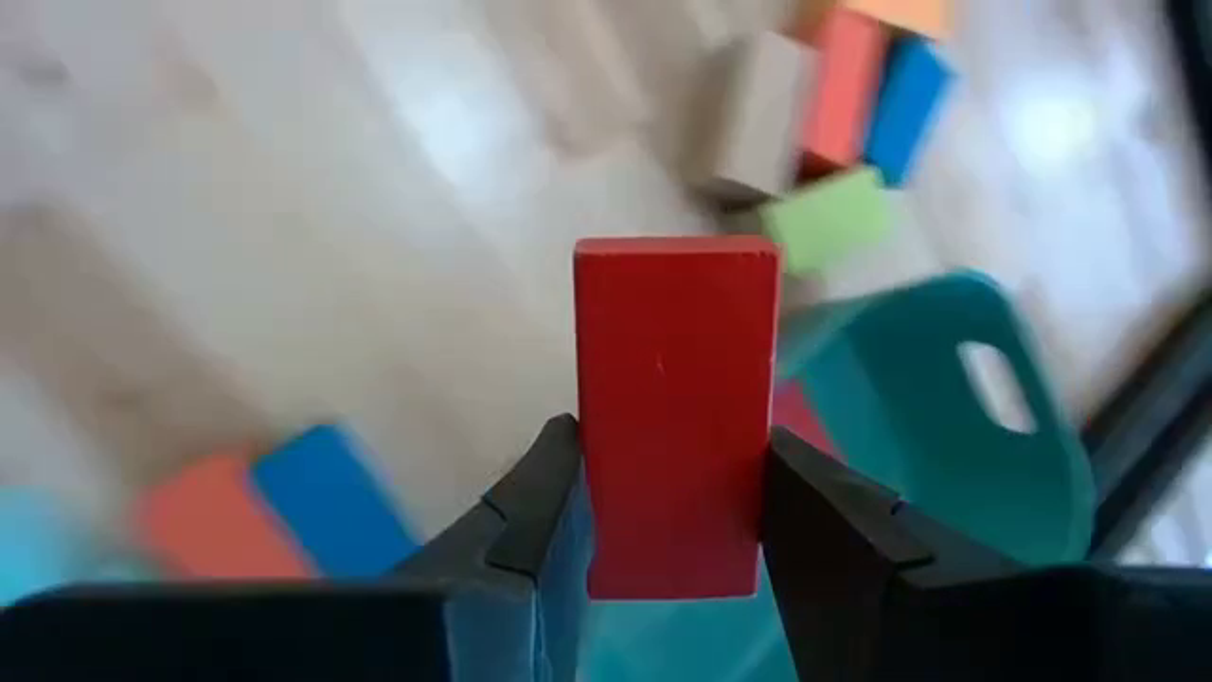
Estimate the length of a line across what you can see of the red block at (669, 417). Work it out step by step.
Physical size ≈ 2.8 cm
Endpoints: (580, 417), (767, 417)
Size in pixels = 767 - 580 = 187 px
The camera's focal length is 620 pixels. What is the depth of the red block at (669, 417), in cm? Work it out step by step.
Distance from the camera = focal length * physical size / size in pixels = 620 * 2.8 / 187 = 9.3 cm
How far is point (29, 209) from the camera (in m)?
0.171
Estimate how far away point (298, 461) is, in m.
0.191
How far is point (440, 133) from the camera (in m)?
0.214
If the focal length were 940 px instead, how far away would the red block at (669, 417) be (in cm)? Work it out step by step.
Distance from the camera = focal length * physical size / size in pixels = 940 * 2.8 / 187 = 14.1 cm
